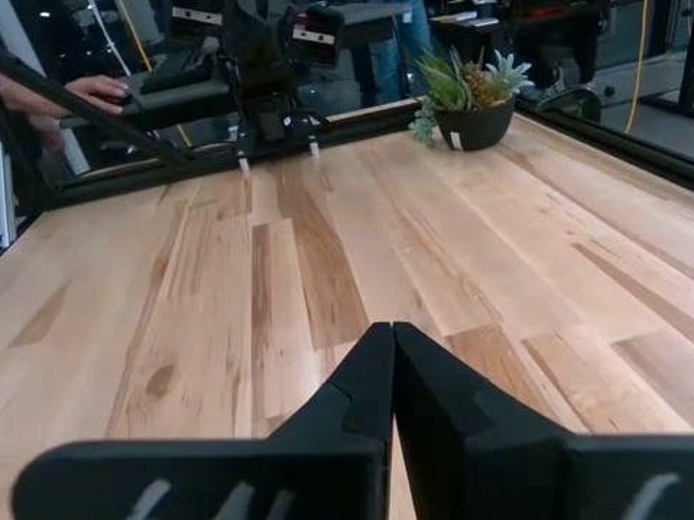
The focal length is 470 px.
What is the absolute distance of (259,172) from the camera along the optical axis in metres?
0.672

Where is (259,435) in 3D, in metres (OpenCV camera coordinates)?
(-0.051, 0.102, 0.272)

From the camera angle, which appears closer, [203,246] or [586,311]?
[586,311]

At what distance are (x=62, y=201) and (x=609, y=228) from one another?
710 millimetres

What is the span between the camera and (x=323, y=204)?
21.25 inches

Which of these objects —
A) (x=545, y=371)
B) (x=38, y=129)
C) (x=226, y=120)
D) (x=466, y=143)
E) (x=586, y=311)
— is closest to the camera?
(x=545, y=371)

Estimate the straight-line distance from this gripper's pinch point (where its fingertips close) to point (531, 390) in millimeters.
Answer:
191

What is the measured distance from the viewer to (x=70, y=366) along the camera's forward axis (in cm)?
35.8

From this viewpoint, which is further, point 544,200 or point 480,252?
point 544,200

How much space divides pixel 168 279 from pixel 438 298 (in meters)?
0.259

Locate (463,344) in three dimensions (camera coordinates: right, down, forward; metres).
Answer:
(0.076, 0.055, 0.307)

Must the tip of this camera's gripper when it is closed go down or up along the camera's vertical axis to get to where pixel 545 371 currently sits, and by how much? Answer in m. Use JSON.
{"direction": "down", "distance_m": 0.047}

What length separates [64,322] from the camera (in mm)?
415

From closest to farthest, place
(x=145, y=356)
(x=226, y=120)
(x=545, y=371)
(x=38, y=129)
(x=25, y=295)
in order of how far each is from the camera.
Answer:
(x=545, y=371) < (x=145, y=356) < (x=25, y=295) < (x=38, y=129) < (x=226, y=120)

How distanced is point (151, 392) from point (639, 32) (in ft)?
13.608

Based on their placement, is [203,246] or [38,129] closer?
[203,246]

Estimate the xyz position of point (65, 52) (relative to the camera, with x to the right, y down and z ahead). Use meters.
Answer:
(-1.861, -1.372, 3.092)

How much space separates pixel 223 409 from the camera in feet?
0.966

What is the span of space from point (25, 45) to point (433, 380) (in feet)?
12.488

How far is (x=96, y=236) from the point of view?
57.6cm

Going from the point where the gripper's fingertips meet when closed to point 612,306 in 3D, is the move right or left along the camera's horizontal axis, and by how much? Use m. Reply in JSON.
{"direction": "right", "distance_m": 0.167}

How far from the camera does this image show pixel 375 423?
6.1 centimetres

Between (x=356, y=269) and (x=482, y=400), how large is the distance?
13.45 inches

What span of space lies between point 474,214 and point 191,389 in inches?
11.81

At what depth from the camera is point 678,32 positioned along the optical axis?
3477mm

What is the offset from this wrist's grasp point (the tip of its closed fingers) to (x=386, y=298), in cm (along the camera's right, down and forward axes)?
(2.0, 1.1, 25.7)

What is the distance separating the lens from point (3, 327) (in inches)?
16.76
